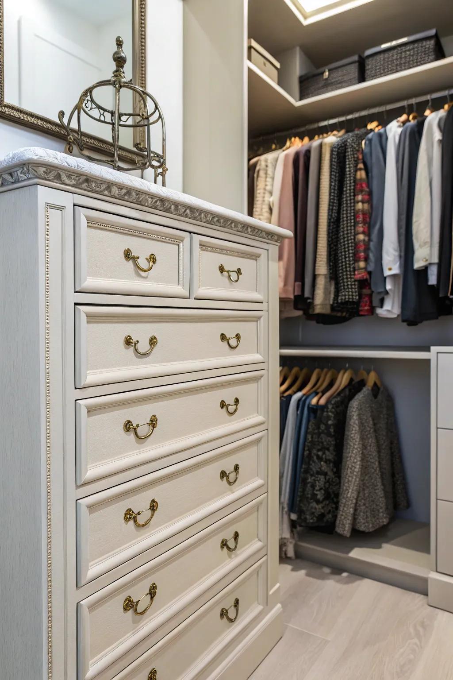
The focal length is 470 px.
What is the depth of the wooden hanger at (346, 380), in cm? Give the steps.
Endpoints: (350, 369), (340, 390)
Real size: about 10.9 cm
Size in the image = sqrt((350 - 340)^2 + (390 - 369)^2) = 23 px
Distance = focal length * real size / size in the image = 470 * 10.9 / 23 = 222.7 cm
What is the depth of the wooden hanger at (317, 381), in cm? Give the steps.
Endpoints: (319, 369), (305, 395)
Real size: about 13.9 cm
Size in the image = sqrt((319 - 305)^2 + (395 - 369)^2) = 30 px
Distance = focal length * real size / size in the image = 470 * 13.9 / 30 = 217.8 cm
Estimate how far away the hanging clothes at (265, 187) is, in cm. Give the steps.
Endpoints: (270, 152), (259, 220)
Real size: about 31.3 cm
Size in the image = sqrt((270 - 259)^2 + (220 - 152)^2) = 69 px
Distance = focal length * real size / size in the image = 470 * 31.3 / 69 = 213.2 cm
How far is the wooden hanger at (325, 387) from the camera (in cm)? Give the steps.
Endpoints: (335, 370), (312, 405)
Real size: about 19.7 cm
Size in the image = sqrt((335 - 312)^2 + (405 - 370)^2) = 42 px
Distance = focal length * real size / size in the image = 470 * 19.7 / 42 = 220.5 cm
